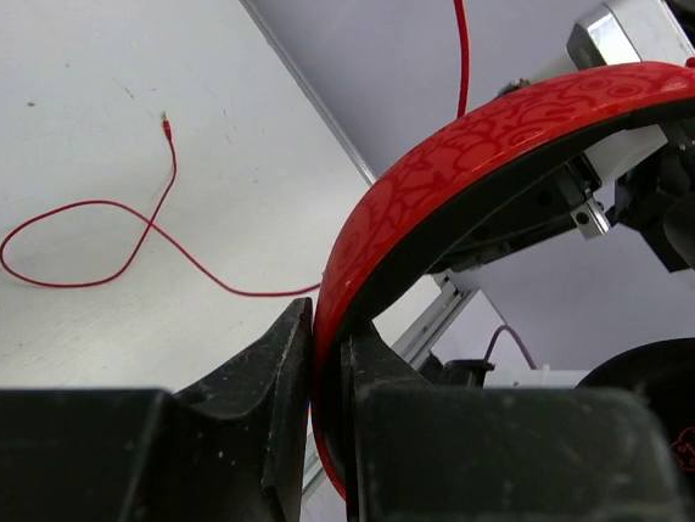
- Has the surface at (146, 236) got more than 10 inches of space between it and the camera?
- yes
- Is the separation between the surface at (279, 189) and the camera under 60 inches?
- yes
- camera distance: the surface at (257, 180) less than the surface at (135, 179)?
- no
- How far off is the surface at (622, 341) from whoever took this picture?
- 29.4 inches
